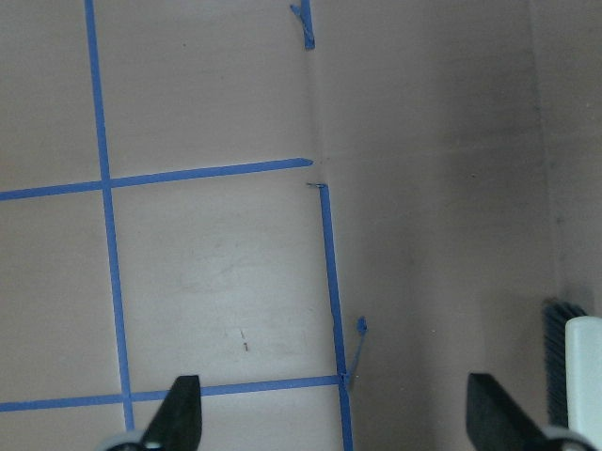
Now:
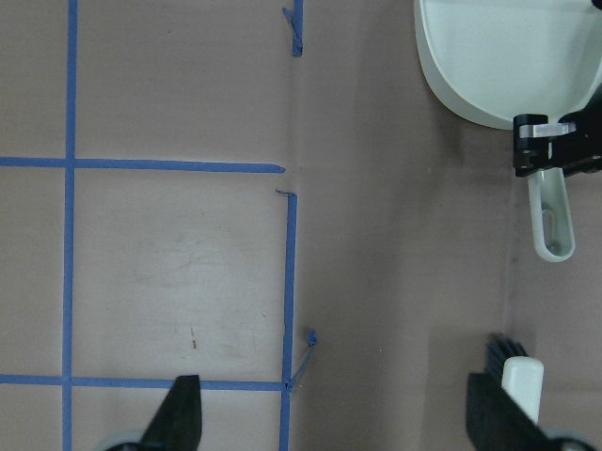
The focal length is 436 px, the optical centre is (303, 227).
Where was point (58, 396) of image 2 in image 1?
[120, 413]
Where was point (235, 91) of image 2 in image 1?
[254, 93]
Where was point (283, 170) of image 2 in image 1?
[311, 162]
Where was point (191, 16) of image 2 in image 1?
[203, 28]
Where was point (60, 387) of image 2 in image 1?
[121, 404]
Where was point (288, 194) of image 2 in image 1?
[319, 186]
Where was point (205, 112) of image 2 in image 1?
[228, 117]
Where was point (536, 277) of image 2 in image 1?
[585, 236]
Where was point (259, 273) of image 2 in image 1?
[300, 268]
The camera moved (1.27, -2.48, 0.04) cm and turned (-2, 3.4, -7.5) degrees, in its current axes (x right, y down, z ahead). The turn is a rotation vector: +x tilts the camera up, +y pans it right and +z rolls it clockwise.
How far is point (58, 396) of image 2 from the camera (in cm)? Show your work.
In image 1: (120, 413)
Lens distortion: small
Without the rotation = (120, 413) rotated by (2, -3.4, 7.5) degrees = (69, 373)
Disparity in y = 373 - 396 = -23 px
Pixels from centre = 373 - 227 = 146 px
Depth = (focal length * move down - pixels from centre * move ahead) / disparity = (436 * (-2.48) - 146 * 0.04) / (-23) = (-1081.28 - 5.84) / (-23) = -1087.12 / (-23) = 47.3 cm
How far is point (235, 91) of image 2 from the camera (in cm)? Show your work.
In image 1: (254, 93)
Lens distortion: small
Without the rotation = (254, 93) rotated by (2, -3.4, 7.5) degrees = (246, 68)
Disparity in y = 68 - 91 = -23 px
Pixels from centre = 68 - 227 = -159 px
Depth = (focal length * move down - pixels from centre * move ahead) / disparity = (436 * (-2.48) - (-159) * 0.04) / (-23) = (-1081.28 - (-6.36)) / (-23) = -1074.92 / (-23) = 46.7 cm
